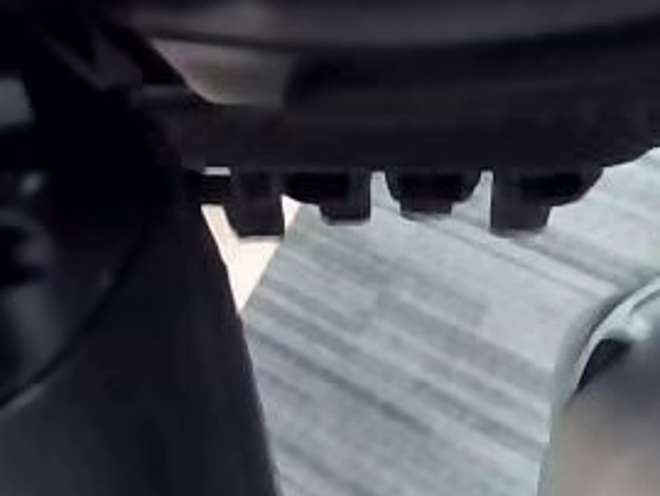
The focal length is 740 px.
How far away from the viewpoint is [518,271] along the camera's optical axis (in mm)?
631

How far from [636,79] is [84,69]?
0.140 ft

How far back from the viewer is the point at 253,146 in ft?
0.24

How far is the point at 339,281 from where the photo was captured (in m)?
0.68

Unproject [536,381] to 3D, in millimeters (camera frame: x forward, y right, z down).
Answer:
(591, 167, 109)

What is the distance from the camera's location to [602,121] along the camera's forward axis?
2.66 inches

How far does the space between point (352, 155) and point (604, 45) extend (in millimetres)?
27

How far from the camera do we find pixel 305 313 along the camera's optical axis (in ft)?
2.23

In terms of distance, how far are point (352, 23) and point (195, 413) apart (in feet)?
0.10

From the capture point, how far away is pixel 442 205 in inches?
4.12

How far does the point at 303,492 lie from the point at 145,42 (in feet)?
1.98

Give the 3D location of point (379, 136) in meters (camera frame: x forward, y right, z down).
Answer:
(0.071, 0.005, -0.010)

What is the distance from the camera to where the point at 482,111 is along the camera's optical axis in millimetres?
65

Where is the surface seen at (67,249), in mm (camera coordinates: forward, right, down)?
(54, -19, 0)

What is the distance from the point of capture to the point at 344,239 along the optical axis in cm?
69.5

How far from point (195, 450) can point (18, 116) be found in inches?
1.09

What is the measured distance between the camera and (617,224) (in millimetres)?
622
